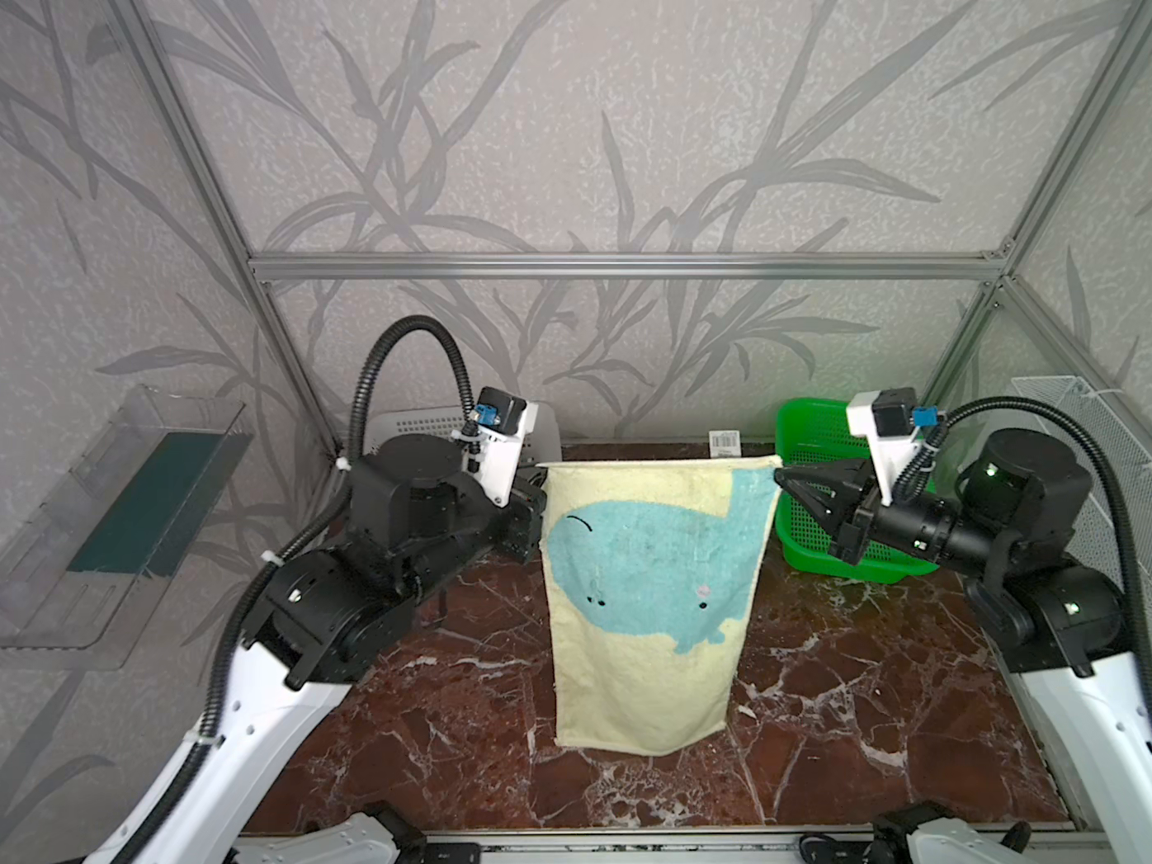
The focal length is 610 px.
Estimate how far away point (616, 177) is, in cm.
89.1
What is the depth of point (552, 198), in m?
0.911
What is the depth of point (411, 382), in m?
1.170
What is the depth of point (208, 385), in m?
0.900
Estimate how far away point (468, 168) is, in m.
0.877
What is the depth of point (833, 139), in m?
0.851
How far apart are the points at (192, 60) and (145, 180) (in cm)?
16.2
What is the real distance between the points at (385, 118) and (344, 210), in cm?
15.5
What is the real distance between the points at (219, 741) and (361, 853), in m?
0.295
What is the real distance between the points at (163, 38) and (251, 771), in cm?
87.8
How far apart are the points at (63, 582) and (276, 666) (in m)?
0.454
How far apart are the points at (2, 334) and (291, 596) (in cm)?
47.1
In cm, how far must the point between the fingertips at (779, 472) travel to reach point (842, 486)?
7.2
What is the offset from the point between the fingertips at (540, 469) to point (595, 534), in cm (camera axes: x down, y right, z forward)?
6.6, 5.5, 2.9
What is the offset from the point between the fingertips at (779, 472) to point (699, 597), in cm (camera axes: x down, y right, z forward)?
13.3, -6.7, 6.5
